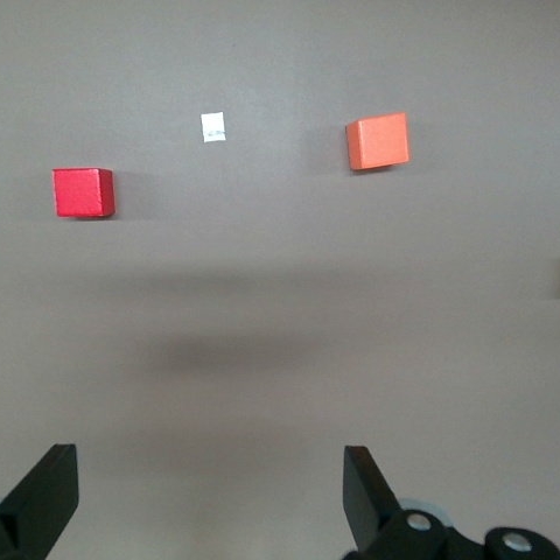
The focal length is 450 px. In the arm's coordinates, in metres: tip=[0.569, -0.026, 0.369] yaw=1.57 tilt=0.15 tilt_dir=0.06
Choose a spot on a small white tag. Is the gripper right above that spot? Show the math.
Small white tag: pixel (212, 127)
Spot straight below the gripper: (228, 262)
Error right in the picture ≈ -0.012 m
Error up in the picture ≈ 0.150 m
Picture right, in the arm's axes = (cos(yaw), sin(yaw)) = (cos(1.57), sin(1.57)) = (0.001, 1.000)
Picture up, in the arm's axes = (-sin(yaw), cos(yaw)) = (-1.000, 0.001)
Move = error right * picture right + error up * picture up = -0.012 * (0.001, 1.000) + 0.150 * (-1.000, 0.001) = (-0.150, -0.012) m
New position = tip + move = (0.569, -0.026) + (-0.150, -0.012) = (0.419, -0.038) m
Length of the move = sqrt((-0.150)^2 + (-0.012)^2) = 0.150 m
Lined up (within 0.02 m)? 0.150 >= 0.02, so no
